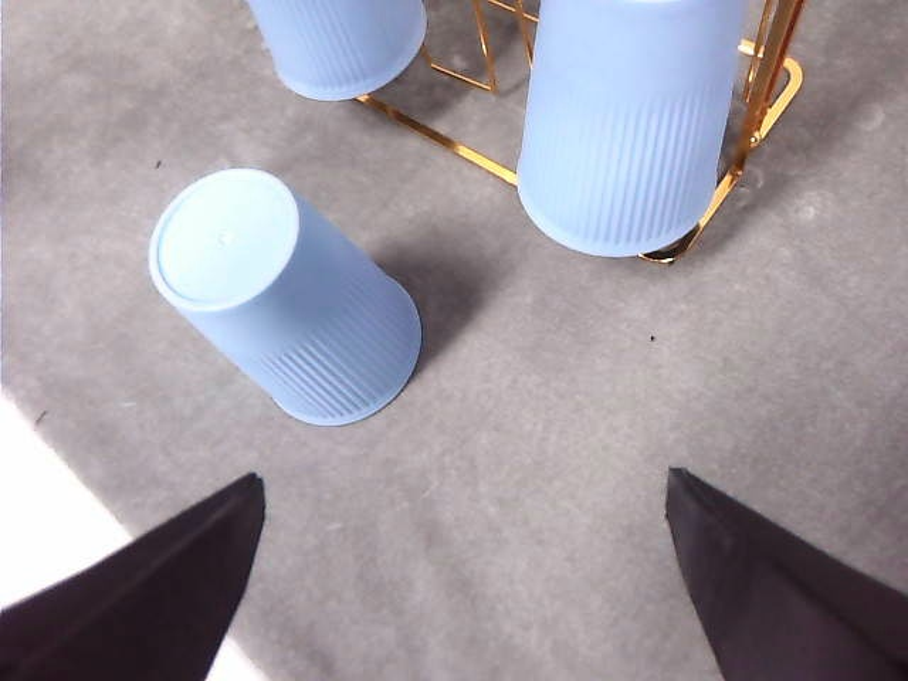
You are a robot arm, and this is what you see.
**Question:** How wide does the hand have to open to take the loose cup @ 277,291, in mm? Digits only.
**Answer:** 66

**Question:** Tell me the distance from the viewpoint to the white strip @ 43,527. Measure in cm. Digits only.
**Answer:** 31.5

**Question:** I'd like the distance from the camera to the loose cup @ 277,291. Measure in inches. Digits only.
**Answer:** 8.5

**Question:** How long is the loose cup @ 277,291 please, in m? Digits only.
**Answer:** 0.125

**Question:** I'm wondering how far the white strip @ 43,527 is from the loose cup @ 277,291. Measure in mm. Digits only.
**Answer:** 205

